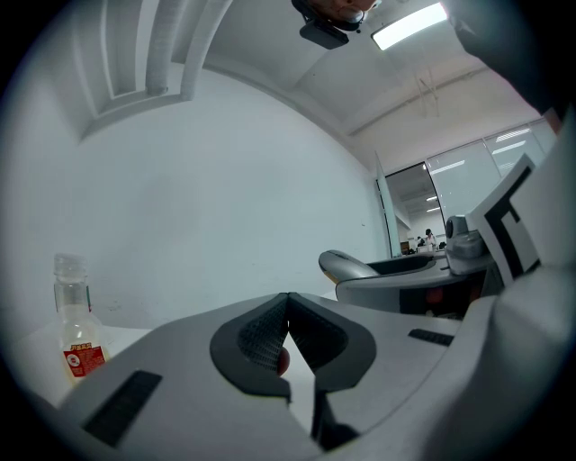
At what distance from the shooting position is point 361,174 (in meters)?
1.831

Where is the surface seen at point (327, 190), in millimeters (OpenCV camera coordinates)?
(337, -336, 1136)

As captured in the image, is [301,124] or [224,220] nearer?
[224,220]

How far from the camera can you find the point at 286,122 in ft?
3.308

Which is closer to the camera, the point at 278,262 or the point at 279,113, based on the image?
the point at 278,262

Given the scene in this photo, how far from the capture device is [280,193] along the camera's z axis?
0.818 metres

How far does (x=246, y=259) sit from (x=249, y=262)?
0.074ft

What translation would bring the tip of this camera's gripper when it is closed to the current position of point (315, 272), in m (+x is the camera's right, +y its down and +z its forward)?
(0.172, 0.238, 0.765)

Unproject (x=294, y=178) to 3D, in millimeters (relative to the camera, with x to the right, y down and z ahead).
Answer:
(44, -353, 921)

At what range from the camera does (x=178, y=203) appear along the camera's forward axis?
0.479 meters

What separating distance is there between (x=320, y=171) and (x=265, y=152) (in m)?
0.555

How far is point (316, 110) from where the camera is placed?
1763mm

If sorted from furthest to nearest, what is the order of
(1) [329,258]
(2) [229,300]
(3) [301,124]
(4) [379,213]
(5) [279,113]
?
(4) [379,213]
(3) [301,124]
(5) [279,113]
(2) [229,300]
(1) [329,258]

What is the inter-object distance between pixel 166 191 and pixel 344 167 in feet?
5.459

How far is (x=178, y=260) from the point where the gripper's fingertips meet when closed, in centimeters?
56.3

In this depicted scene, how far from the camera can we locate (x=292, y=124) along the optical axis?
1.049 meters

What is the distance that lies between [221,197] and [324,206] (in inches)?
30.06

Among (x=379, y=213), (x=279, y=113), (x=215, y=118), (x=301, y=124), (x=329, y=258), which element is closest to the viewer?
(x=329, y=258)

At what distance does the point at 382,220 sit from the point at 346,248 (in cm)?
140.3

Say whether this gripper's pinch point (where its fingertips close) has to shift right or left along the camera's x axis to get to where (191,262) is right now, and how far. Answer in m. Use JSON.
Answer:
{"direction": "left", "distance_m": 0.404}

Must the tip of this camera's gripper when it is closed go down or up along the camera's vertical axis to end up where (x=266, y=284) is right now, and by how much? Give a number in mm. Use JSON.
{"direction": "down", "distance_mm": 228}

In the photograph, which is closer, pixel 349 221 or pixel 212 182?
pixel 212 182

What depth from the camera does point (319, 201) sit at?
1037 mm

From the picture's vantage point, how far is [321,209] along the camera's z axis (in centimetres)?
103.5

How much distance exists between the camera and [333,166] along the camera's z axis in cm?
131.5

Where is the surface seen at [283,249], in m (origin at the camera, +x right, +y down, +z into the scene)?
(-0.026, 0.119, 0.760)

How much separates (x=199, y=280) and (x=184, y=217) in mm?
270
